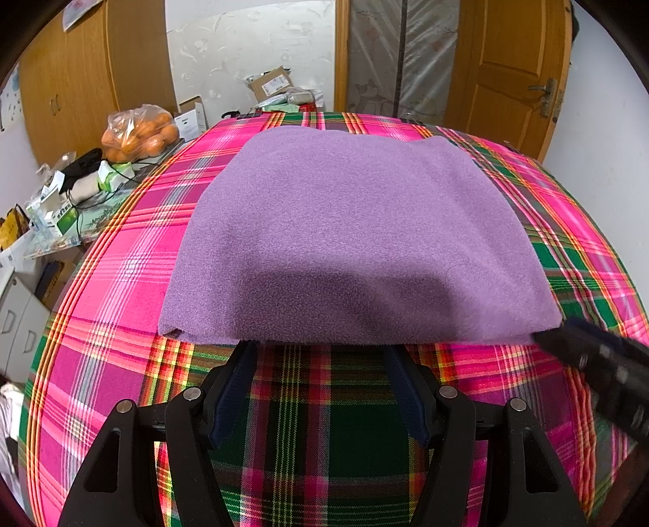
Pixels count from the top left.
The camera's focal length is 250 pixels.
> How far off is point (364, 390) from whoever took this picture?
11.3 centimeters
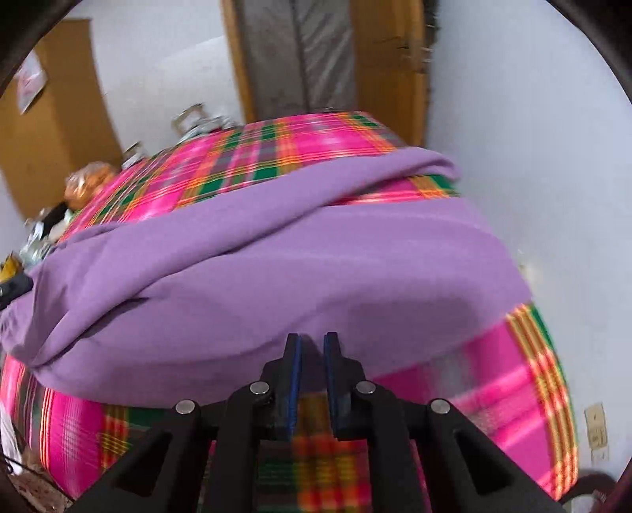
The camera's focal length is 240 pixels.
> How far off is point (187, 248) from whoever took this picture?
17.0 centimeters
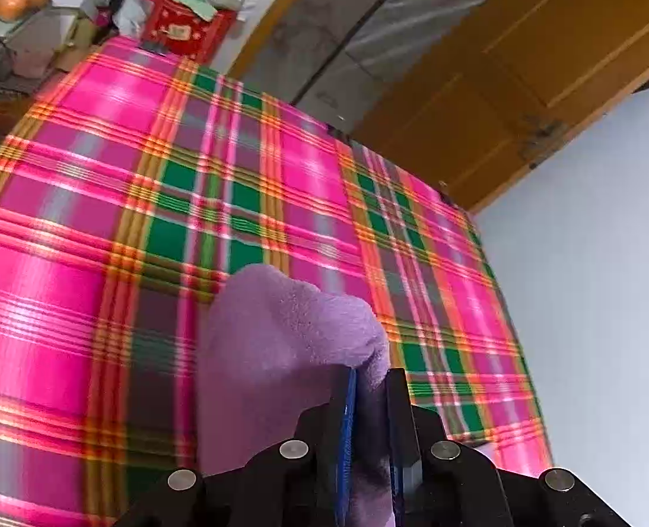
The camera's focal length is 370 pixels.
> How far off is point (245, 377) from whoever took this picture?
15.2 centimeters
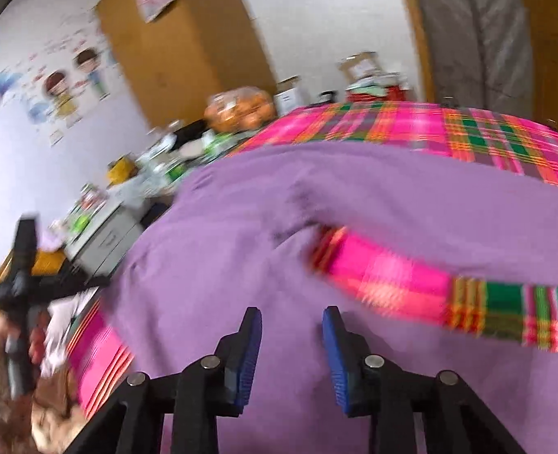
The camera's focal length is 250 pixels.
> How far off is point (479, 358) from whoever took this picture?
9.7 centimeters
